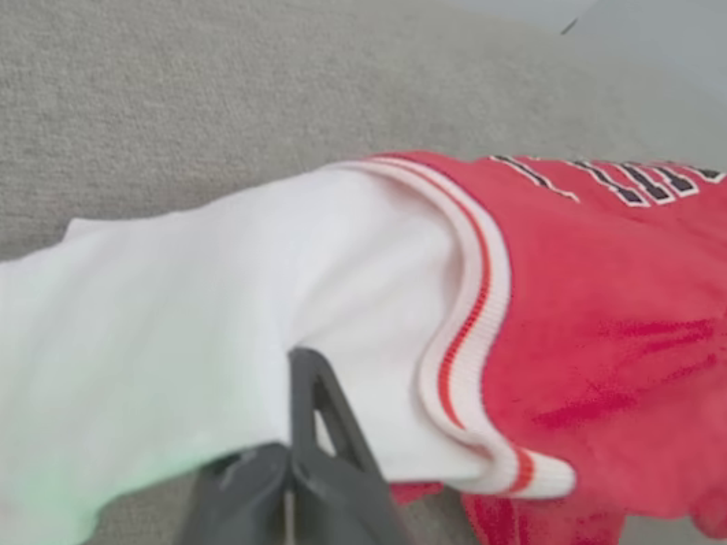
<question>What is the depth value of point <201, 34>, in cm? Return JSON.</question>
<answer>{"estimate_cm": 28}</answer>
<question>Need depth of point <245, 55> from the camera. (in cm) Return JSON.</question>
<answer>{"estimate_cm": 29}</answer>
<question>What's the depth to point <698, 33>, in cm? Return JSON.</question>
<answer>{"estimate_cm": 100}</answer>
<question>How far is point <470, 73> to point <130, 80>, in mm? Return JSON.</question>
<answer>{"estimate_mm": 207}</answer>
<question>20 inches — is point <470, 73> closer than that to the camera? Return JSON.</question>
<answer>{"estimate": true}</answer>
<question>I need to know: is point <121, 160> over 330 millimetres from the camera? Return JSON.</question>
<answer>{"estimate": false}</answer>
